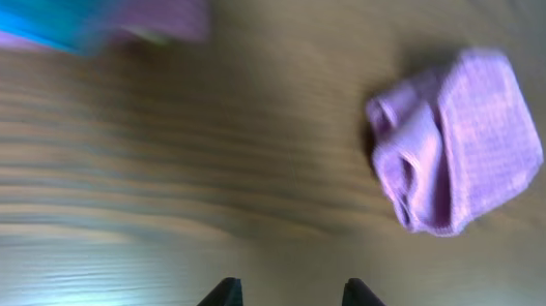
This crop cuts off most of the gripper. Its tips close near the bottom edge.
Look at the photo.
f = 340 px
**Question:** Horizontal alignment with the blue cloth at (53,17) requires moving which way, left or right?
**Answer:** Left.

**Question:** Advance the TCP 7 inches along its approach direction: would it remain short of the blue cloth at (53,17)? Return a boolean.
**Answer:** False

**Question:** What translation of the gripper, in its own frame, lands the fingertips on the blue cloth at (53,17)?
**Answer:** Left by 3.9 inches, then up by 2.8 inches, then forward by 3.4 inches.

